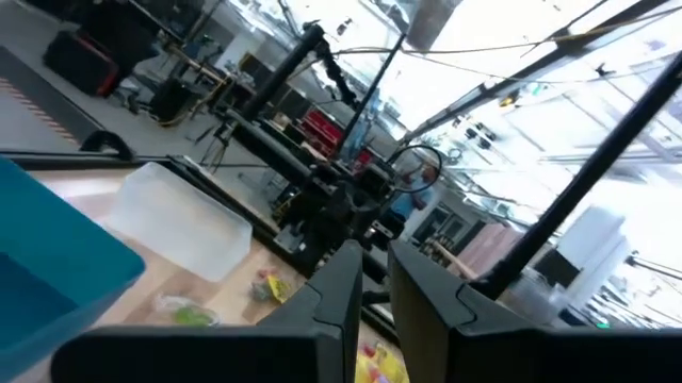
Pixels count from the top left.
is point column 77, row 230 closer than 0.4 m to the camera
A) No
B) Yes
B
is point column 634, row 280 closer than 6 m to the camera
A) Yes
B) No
A
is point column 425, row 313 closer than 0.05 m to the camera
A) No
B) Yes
A
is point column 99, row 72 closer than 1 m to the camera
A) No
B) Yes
A
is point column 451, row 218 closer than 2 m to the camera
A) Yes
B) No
B
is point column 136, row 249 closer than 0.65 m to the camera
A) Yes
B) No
A
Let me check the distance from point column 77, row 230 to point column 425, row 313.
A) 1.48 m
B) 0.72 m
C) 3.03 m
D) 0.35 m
D
